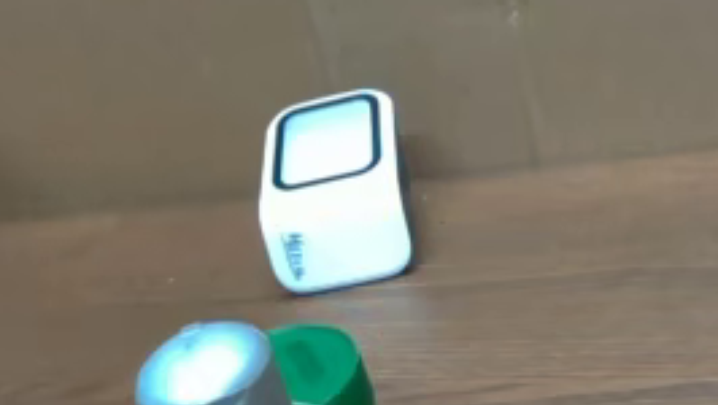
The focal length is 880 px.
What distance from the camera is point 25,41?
0.772 meters

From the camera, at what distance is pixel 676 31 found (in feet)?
1.829

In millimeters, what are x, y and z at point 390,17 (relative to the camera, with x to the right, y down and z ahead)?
(23, -131, 627)

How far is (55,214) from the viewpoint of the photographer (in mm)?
853

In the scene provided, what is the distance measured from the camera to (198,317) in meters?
0.568

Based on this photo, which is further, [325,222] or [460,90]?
[460,90]

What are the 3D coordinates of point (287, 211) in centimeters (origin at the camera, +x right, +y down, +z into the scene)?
(-4.3, 0.6, 53.8)

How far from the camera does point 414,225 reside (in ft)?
1.968

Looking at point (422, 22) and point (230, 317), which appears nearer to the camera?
point (230, 317)

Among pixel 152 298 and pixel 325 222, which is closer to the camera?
pixel 325 222

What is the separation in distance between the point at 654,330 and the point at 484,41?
0.856 feet

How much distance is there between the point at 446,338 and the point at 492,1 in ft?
0.814

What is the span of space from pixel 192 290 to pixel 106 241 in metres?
0.166

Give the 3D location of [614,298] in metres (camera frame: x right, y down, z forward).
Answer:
(0.135, 0.051, 0.458)

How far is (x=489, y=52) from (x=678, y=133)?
139 mm

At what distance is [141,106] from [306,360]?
0.481 meters

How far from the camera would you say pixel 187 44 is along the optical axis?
70.6cm

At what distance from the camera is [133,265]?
67.5 centimetres

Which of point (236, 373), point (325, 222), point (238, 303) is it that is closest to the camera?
point (236, 373)

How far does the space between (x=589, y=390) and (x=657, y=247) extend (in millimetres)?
129

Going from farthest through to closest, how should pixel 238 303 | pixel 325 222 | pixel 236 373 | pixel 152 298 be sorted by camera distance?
pixel 152 298, pixel 238 303, pixel 325 222, pixel 236 373

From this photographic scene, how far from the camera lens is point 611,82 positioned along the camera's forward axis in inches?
23.16

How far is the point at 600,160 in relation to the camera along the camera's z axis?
24.31 inches
